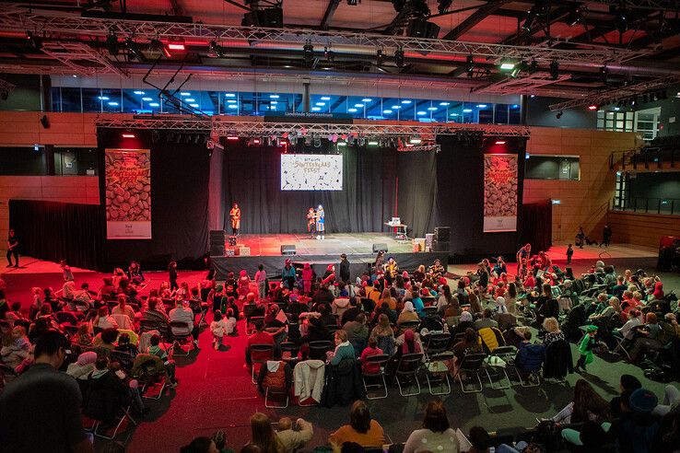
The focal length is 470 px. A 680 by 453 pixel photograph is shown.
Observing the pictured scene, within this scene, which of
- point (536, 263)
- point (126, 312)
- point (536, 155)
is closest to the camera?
point (126, 312)

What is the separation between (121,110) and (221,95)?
4.34 meters

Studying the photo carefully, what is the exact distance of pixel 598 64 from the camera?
13.9 metres

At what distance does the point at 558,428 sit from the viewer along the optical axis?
15.0 ft

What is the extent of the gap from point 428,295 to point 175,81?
15.1m

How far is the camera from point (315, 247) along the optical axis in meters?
18.2

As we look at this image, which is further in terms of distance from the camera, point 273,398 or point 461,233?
point 461,233

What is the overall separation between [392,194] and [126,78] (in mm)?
13396

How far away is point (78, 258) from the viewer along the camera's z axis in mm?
17734

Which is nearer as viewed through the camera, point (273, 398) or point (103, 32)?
point (273, 398)

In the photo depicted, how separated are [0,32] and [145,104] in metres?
6.01

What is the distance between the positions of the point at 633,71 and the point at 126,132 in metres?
17.9

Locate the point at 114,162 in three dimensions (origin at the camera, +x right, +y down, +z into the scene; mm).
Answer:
(-8173, -2323, 16953)

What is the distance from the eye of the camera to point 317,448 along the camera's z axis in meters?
4.19

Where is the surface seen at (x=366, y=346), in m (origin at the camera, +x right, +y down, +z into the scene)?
(0.44, 2.01, 7.80)

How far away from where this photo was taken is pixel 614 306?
30.1ft

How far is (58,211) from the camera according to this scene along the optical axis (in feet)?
58.8

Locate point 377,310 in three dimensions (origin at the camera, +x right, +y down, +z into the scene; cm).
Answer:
(71, 161, 895)

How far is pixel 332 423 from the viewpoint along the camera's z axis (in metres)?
6.29

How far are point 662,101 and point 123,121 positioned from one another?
87.5 ft

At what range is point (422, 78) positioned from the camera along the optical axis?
65.2ft

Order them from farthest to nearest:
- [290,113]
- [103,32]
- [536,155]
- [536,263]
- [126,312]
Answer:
1. [536,155]
2. [290,113]
3. [536,263]
4. [103,32]
5. [126,312]
